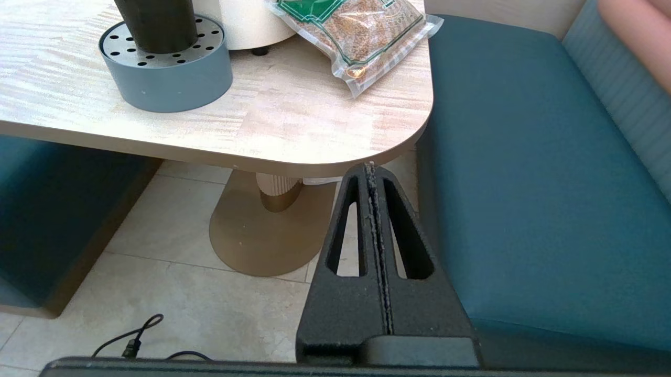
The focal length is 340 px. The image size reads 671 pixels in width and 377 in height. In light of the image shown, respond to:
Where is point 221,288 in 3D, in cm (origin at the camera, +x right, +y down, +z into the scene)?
(-33.1, 28.5, 96.3)

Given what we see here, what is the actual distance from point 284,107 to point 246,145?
0.07 m

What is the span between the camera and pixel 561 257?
55.1 centimetres

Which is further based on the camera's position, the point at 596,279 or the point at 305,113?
the point at 596,279

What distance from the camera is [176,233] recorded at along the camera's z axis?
1.05 metres

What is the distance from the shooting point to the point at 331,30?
35.8 centimetres

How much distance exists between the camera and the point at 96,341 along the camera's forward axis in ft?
2.71

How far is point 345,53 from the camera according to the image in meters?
0.36

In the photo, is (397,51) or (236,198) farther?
(236,198)

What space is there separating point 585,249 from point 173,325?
91.4 cm

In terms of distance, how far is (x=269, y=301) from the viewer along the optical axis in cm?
95.4

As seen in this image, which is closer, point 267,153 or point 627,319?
point 267,153

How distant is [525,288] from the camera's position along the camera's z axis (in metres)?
0.52

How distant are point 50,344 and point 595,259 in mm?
1190

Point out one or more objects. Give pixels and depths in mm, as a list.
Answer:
- cup (158, 23): 300 mm
- tray (168, 78): 307 mm

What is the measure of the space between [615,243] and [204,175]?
1.13m

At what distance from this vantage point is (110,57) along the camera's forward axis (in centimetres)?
30.7

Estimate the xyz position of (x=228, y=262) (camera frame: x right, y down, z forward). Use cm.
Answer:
(-32.5, 21.8, 101.2)
